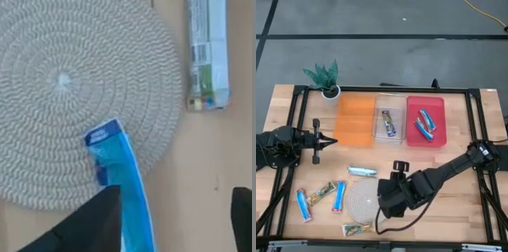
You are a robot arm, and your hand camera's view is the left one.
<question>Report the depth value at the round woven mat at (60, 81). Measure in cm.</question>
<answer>Approximately 27.2 cm.</answer>
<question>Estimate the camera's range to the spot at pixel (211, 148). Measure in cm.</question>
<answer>Close to 29.0 cm.</answer>
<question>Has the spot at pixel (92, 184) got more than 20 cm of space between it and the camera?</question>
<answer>yes</answer>
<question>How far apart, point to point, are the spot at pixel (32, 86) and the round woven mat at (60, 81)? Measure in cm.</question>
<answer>2.1 cm or so.</answer>
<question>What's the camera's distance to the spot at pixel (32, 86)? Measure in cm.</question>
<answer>That's 26.9 cm.</answer>
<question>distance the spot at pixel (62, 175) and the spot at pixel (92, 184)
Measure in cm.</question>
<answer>That's roughly 2.4 cm.</answer>
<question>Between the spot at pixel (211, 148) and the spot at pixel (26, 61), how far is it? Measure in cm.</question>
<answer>Roughly 16.3 cm in a straight line.</answer>
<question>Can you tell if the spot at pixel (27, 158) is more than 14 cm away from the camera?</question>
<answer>yes</answer>
